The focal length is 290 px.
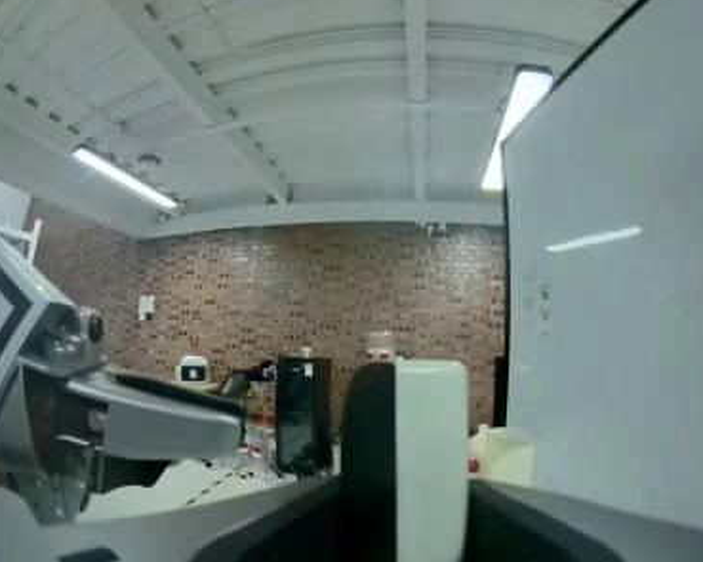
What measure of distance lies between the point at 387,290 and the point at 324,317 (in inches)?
27.14

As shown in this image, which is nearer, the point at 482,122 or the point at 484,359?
the point at 482,122

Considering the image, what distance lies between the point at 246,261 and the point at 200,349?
44.53 inches

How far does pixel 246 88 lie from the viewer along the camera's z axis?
199.3 centimetres

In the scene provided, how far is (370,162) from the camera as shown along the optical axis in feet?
9.23

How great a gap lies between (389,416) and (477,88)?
2.36 meters

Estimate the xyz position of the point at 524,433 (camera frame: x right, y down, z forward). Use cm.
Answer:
(33.9, 30.0, 45.0)

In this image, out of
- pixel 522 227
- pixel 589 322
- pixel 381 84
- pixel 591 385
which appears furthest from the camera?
pixel 381 84

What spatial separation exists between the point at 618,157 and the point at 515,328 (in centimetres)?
38.6

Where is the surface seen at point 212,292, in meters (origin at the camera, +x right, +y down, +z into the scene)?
(-1.624, 0.099, 3.330)

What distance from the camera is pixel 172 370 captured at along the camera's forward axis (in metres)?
3.25

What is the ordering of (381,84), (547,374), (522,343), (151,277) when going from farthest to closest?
(151,277)
(381,84)
(522,343)
(547,374)

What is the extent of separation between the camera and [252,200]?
3.52 meters

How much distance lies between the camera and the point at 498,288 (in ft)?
8.54

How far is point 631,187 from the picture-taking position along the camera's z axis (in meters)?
0.29

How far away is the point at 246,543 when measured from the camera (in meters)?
0.05

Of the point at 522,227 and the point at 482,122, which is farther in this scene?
the point at 482,122

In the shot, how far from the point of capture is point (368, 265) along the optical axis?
2953 millimetres

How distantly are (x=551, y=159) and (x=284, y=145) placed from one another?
261.5 cm

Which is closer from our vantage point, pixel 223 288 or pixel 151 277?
pixel 223 288

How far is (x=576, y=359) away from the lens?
0.36 m

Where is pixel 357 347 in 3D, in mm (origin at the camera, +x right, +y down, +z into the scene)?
(45, 648, 2774)

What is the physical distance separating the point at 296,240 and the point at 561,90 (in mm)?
2943
